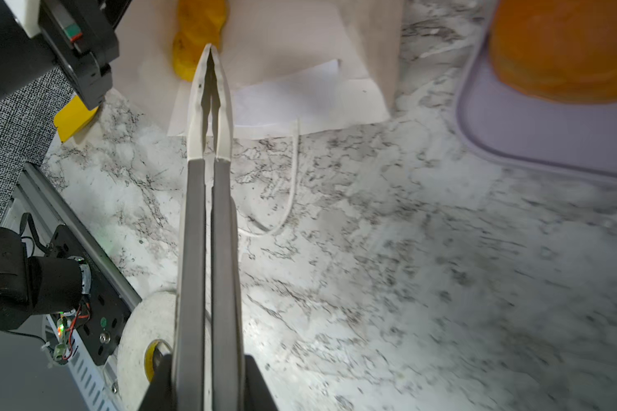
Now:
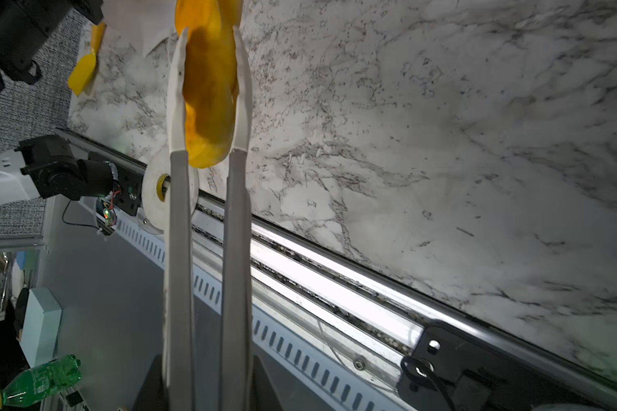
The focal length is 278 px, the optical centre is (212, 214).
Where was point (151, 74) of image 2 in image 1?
[174, 163]
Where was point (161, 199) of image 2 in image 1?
[148, 375]
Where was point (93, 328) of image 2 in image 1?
out of view
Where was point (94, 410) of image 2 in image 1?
out of view
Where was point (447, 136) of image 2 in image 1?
out of view
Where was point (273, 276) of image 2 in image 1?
out of view
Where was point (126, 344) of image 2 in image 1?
out of view
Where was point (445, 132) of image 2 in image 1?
out of view
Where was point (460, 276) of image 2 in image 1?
out of view
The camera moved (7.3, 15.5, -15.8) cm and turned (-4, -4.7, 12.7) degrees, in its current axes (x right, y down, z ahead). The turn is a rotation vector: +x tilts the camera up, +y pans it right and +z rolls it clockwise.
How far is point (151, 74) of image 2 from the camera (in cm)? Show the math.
Same point in image 1: (174, 163)
Lens distortion: small, but non-square pixels can throw off triangulation
Depth ≈ 47.5 cm
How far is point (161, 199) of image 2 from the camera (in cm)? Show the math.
Same point in image 1: (148, 375)
Lens distortion: small, but non-square pixels can throw off triangulation
Depth ≈ 43.5 cm
